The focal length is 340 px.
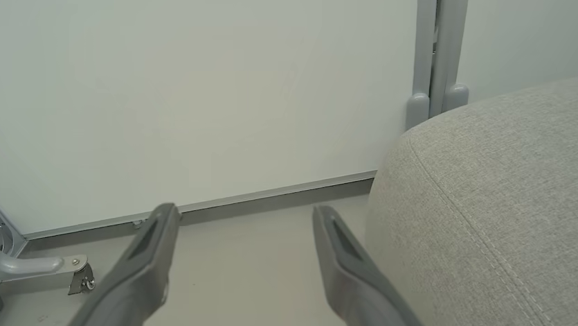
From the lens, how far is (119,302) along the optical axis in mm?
68

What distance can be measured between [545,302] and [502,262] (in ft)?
0.122

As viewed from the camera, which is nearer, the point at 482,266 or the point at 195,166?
the point at 482,266

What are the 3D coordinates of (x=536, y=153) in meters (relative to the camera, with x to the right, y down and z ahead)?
(0.199, -0.007, 0.306)

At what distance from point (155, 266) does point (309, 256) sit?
2.080 feet

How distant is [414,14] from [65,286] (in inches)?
35.01

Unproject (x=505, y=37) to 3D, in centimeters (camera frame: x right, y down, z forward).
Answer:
(36.0, -20.8, 63.7)

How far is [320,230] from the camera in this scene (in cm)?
10.2

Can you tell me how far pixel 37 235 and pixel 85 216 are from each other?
0.162 meters

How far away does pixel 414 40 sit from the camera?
0.622m

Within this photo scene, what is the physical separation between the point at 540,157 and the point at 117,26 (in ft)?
1.907

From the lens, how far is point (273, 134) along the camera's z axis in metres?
0.685

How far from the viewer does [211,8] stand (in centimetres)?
54.6

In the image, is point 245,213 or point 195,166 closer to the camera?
point 195,166

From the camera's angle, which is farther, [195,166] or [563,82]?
[195,166]

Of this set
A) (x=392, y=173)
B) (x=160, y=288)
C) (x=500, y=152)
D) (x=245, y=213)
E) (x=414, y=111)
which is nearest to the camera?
(x=160, y=288)

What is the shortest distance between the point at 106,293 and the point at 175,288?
66.0cm

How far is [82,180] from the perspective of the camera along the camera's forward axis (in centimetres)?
68.7

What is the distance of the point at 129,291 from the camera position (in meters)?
0.071

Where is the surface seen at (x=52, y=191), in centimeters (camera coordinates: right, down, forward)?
(-53.3, 6.1, 69.0)

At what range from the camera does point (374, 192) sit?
0.448m

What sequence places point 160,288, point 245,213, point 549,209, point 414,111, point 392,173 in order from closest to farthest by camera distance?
1. point 160,288
2. point 549,209
3. point 392,173
4. point 414,111
5. point 245,213

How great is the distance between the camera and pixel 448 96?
67.5 centimetres
